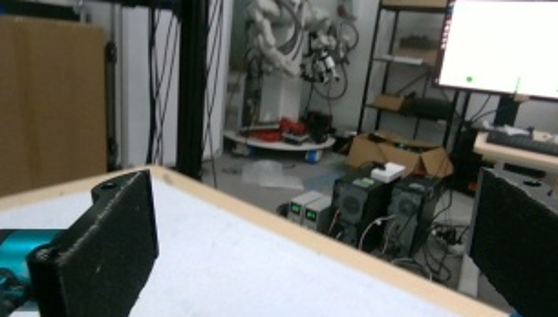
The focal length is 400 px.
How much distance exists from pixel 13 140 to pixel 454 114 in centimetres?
281.0

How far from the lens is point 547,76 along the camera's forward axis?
152.8 cm

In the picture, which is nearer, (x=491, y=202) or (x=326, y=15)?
(x=491, y=202)

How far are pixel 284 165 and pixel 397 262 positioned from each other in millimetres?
1393

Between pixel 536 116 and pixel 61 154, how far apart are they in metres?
2.871

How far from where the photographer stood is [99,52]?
1.972 metres

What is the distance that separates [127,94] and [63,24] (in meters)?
0.416

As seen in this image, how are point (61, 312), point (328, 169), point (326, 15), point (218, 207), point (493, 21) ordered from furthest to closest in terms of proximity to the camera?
point (326, 15) → point (328, 169) → point (493, 21) → point (218, 207) → point (61, 312)

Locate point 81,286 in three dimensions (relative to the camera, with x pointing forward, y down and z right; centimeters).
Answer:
(6.5, 2.1, -3.3)

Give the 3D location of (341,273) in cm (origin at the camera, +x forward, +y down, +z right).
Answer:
(51.7, 15.1, 8.1)

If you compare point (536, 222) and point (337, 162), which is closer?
point (536, 222)

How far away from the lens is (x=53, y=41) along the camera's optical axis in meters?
1.806

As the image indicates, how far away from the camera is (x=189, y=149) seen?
5.298ft

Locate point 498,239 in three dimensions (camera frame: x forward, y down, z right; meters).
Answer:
(0.092, 0.019, 0.051)

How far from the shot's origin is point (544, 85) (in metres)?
1.539

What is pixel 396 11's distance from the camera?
10.757 feet

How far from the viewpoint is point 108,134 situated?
2140mm

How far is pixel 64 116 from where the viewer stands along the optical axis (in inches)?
75.20

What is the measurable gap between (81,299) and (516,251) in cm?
8.7

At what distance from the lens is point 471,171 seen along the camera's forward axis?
2.769 metres

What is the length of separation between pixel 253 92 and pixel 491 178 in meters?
3.375

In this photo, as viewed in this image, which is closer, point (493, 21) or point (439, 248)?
point (493, 21)

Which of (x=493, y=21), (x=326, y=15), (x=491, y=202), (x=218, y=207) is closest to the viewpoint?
(x=491, y=202)
